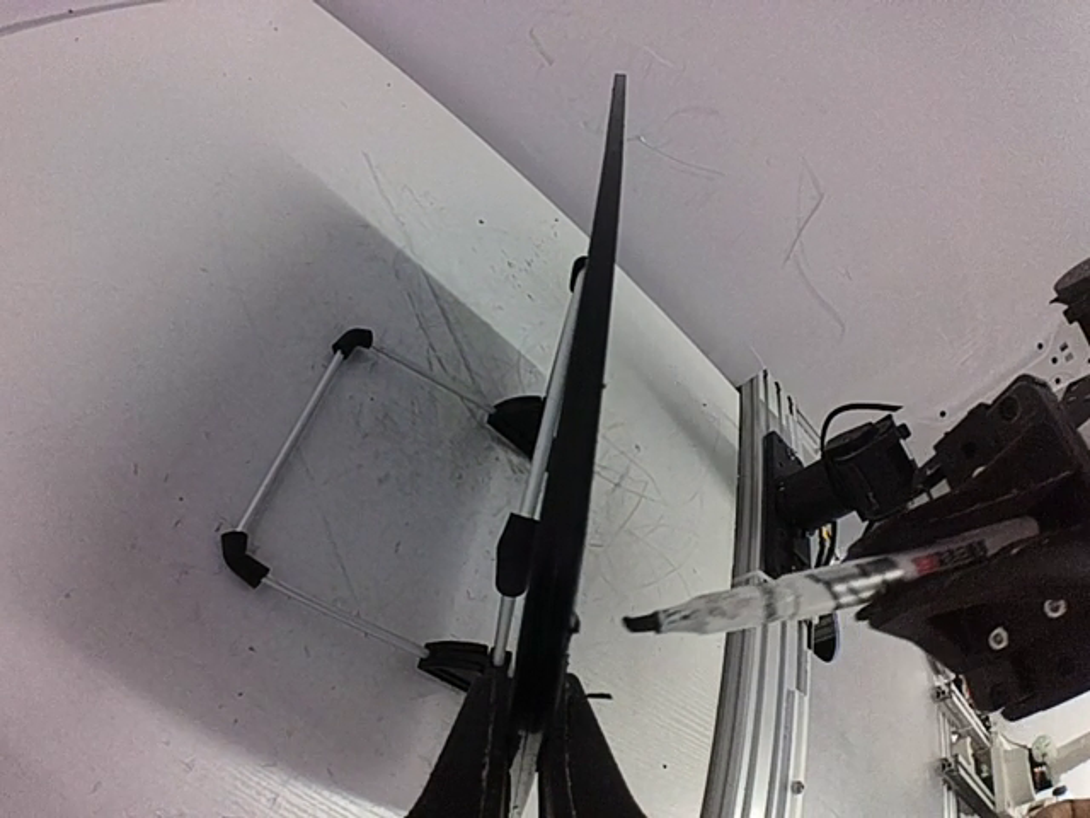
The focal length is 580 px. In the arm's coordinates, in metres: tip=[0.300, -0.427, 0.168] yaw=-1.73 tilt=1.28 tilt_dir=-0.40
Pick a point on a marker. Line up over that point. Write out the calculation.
Marker: pixel (808, 595)
Going straight down, the gripper lands at: (279, 747)
Offset right in the image ≈ 0.044 m
Offset up in the image ≈ 0.015 m
Image right, in the arm's axes = (cos(yaw), sin(yaw)) = (cos(-1.73), sin(-1.73)) = (-0.159, -0.987)
Image up, in the arm's axes = (-sin(yaw), cos(yaw)) = (0.987, -0.159)
Move = offset right · image right + offset up · image up = 0.044 · (-0.159, -0.987) + 0.015 · (0.987, -0.159) = (0.008, -0.046) m
Target = tip + move = (0.300, -0.427) + (0.008, -0.046) = (0.308, -0.473) m
Distance to move = √(0.008² + (-0.046)²) = 0.047 m
Already lined up (within 0.02 m)? 0.047 ≥ 0.02, so no
